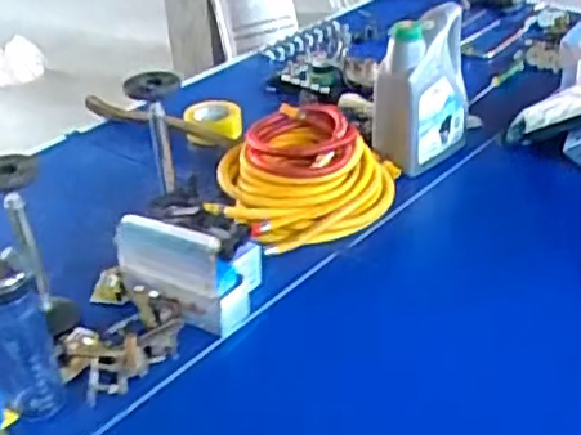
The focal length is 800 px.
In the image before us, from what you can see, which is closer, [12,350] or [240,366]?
[12,350]

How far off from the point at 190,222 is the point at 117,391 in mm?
334

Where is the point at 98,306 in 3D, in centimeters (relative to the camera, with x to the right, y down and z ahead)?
(-32.2, 15.1, 133.5)

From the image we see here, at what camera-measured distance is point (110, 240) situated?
51.89 inches

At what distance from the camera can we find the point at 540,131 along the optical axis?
1.765 m

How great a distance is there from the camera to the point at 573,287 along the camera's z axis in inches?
54.39

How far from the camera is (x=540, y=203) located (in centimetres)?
156.0

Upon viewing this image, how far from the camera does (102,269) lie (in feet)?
4.375

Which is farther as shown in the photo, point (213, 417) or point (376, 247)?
point (376, 247)

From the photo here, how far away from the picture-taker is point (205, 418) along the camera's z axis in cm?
121.5

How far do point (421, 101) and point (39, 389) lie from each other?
0.930 metres

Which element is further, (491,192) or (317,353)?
(491,192)

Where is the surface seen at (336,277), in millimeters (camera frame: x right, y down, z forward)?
(82, 107, 1403)

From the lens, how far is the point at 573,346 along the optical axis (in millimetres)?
1358

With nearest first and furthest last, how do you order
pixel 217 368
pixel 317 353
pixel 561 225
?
1. pixel 217 368
2. pixel 317 353
3. pixel 561 225

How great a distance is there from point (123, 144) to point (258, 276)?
2.025 feet

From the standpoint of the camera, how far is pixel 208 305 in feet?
4.045

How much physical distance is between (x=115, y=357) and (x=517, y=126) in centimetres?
109.4

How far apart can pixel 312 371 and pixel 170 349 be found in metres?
0.268

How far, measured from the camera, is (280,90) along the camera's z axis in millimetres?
2118

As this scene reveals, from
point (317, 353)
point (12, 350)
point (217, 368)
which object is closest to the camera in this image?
point (12, 350)

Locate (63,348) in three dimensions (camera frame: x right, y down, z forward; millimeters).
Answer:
(-332, 192, 1159)

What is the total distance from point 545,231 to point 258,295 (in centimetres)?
55.8
